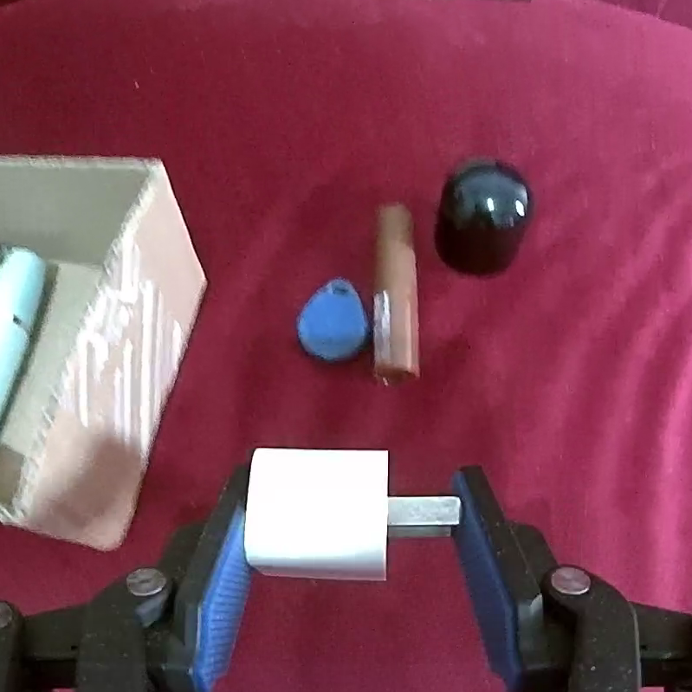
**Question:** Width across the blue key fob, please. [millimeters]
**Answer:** 29 mm.

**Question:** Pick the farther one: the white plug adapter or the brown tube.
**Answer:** The brown tube.

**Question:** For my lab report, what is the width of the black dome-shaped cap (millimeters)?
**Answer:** 36 mm.

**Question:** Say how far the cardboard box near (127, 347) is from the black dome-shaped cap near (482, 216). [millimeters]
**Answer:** 136 mm.

